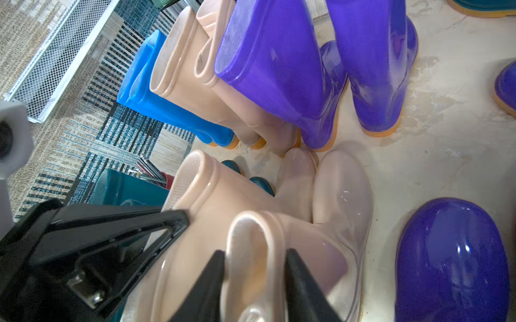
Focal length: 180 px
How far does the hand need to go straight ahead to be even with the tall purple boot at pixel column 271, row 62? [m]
Around 0.163 meters.

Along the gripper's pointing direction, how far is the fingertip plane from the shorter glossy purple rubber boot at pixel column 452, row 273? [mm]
Around 62 millimeters.

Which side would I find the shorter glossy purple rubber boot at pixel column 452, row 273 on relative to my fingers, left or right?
Right.

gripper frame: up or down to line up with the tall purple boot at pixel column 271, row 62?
Up.

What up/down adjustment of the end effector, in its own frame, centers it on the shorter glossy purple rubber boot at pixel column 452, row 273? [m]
0.101 meters down.

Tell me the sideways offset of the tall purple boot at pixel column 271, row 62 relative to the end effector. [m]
0.016 meters right.

